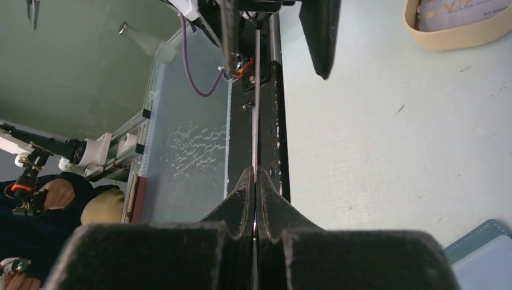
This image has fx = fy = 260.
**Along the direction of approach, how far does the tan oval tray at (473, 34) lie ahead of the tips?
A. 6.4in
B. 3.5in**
A. 6.4in

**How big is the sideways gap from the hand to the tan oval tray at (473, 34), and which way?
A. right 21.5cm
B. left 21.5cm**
A. right 21.5cm

